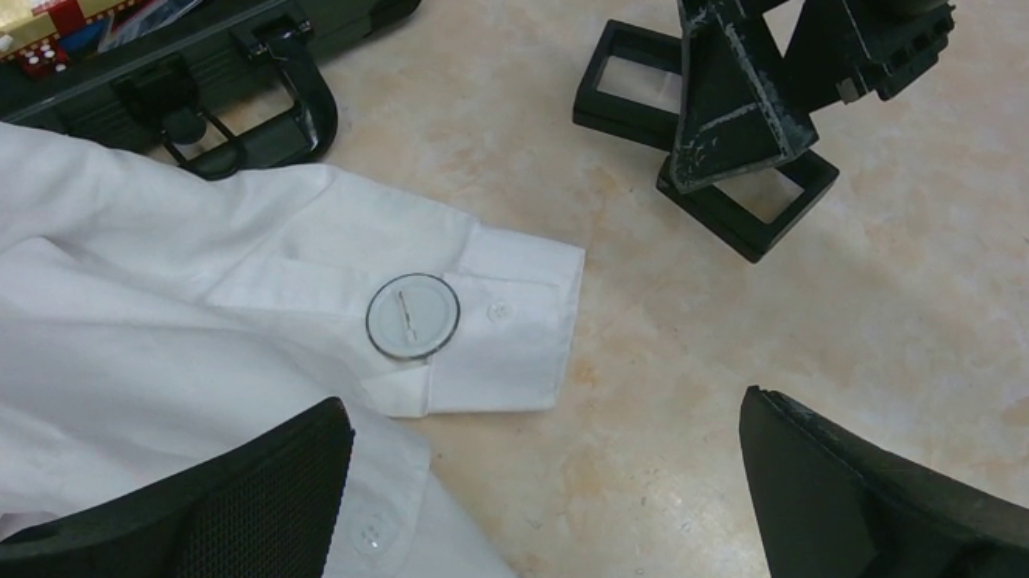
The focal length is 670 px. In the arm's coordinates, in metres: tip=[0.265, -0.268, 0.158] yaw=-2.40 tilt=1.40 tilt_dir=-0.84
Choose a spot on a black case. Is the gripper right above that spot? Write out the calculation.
Black case: pixel (134, 98)
Where the gripper would land: (532, 546)
Offset right in the picture ~ -0.192 m
Offset up in the picture ~ 0.188 m
Picture right, in the arm's axes = (cos(yaw), sin(yaw)) = (cos(-2.40), sin(-2.40)) = (-0.737, -0.675)
Picture up, in the arm's axes = (-sin(yaw), cos(yaw)) = (0.675, -0.737)
Move = offset right * picture right + offset up * picture up = -0.192 * (-0.737, -0.675) + 0.188 * (0.675, -0.737) = (0.268, -0.009) m
Target = tip + move = (0.265, -0.268) + (0.268, -0.009) = (0.533, -0.277) m
Distance to move = sqrt(0.268**2 + (-0.009)**2) = 0.268 m
Lined up (within 0.02 m)? 0.268 >= 0.02, so no
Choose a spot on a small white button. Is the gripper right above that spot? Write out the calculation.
Small white button: pixel (371, 530)
Where the gripper would land: (532, 546)
Offset right in the picture ~ -0.052 m
Offset up in the picture ~ -0.009 m, after correcting for the viewing angle (in raw pixels, the point is above the landing spot)
Picture right, in the arm's axes = (cos(yaw), sin(yaw)) = (cos(-2.40), sin(-2.40)) = (-0.737, -0.675)
Picture up, in the arm's axes = (-sin(yaw), cos(yaw)) = (0.675, -0.737)
Move = offset right * picture right + offset up * picture up = -0.052 * (-0.737, -0.675) + (-0.009) * (0.675, -0.737) = (0.032, 0.042) m
Target = tip + move = (0.265, -0.268) + (0.032, 0.042) = (0.297, -0.226) m
Distance to move = sqrt(0.032**2 + 0.042**2) = 0.053 m
Lined up (within 0.02 m)? 0.053 >= 0.02, so no
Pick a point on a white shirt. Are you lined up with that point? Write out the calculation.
White shirt: pixel (129, 299)
Where the gripper would land: (532, 546)
Offset right in the picture ~ -0.168 m
Offset up in the picture ~ 0.086 m
Picture right, in the arm's axes = (cos(yaw), sin(yaw)) = (cos(-2.40), sin(-2.40)) = (-0.737, -0.675)
Picture up, in the arm's axes = (-sin(yaw), cos(yaw)) = (0.675, -0.737)
Move = offset right * picture right + offset up * picture up = -0.168 * (-0.737, -0.675) + 0.086 * (0.675, -0.737) = (0.182, 0.050) m
Target = tip + move = (0.265, -0.268) + (0.182, 0.050) = (0.447, -0.218) m
Distance to move = sqrt(0.182**2 + 0.050**2) = 0.189 m
Lined up (within 0.02 m)? 0.189 >= 0.02, so no
